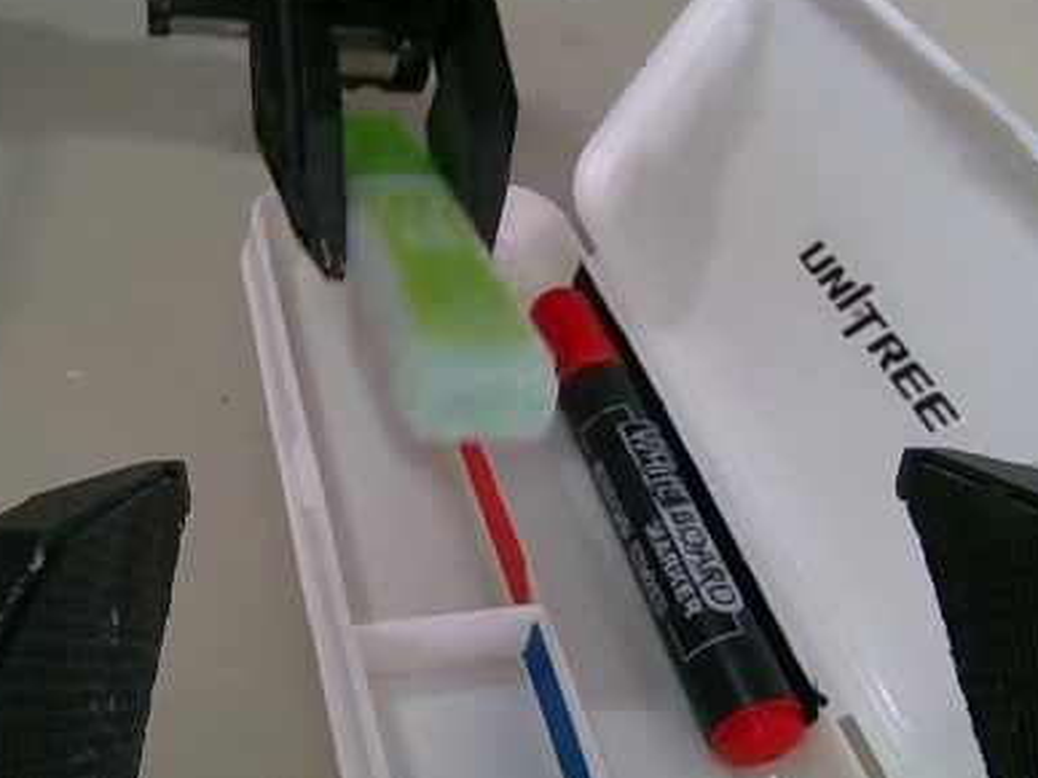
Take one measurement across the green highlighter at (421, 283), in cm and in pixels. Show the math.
True span ~ 2.6 cm
Endpoints: (360, 308), (489, 256)
Apparent span = sqrt((489 - 360)**2 + (308 - 256)**2) = 139 px
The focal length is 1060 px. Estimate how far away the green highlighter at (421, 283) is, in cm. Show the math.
Depth = focal length * true span / apparent span = 1060 * 2.6 / 139 = 19.8 cm
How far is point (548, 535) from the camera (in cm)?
23.2
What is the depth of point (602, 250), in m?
0.289
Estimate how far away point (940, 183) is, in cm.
20.9
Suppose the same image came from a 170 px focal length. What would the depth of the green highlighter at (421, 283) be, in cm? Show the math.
Depth = focal length * true span / apparent span = 170 * 2.6 / 139 = 3.2 cm
